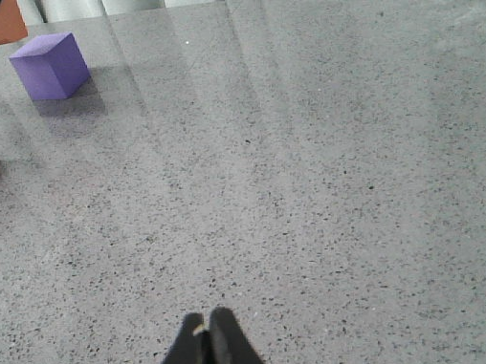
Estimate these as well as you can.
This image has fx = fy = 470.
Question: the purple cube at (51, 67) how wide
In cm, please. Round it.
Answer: It measures about 8 cm.

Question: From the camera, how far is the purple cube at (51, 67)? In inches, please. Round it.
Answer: Somewhere near 22 in.

